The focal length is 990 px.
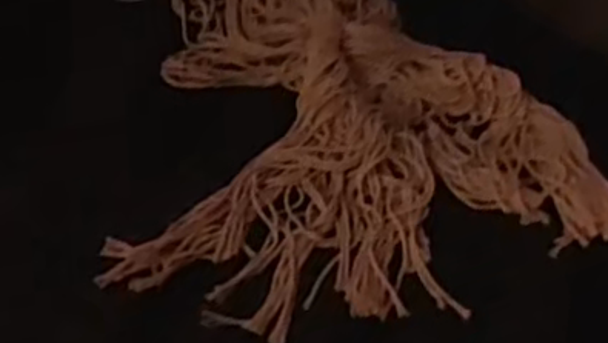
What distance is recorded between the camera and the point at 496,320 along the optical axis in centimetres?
42.7

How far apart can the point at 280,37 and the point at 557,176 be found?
0.550ft

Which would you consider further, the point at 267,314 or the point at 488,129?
the point at 488,129

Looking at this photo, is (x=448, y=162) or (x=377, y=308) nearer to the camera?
(x=377, y=308)

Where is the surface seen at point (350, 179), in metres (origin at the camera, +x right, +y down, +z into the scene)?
(0.022, 0.004, 0.480)

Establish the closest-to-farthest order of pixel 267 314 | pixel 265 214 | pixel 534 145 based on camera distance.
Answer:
1. pixel 267 314
2. pixel 265 214
3. pixel 534 145

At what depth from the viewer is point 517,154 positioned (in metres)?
0.50

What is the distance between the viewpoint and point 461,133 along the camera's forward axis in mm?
517

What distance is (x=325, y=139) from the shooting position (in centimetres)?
49.5

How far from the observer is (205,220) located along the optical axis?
44.8cm

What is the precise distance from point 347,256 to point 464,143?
0.10 m

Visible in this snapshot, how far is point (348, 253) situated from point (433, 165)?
2.82 inches

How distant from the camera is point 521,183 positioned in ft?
1.61

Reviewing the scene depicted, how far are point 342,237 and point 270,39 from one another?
146 mm

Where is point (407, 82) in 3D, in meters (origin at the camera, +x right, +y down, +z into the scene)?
(0.056, -0.049, 0.541)

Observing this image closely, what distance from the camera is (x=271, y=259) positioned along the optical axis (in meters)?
0.44

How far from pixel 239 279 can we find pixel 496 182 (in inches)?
5.46

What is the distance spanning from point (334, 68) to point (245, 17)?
7.6 centimetres

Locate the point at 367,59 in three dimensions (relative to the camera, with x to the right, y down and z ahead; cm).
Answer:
(3.5, -6.1, 54.0)

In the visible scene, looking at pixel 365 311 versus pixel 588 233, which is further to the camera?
pixel 588 233

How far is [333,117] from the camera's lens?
0.50m

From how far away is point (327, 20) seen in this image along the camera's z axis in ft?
1.78

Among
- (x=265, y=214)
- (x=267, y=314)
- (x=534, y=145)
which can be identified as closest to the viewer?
(x=267, y=314)
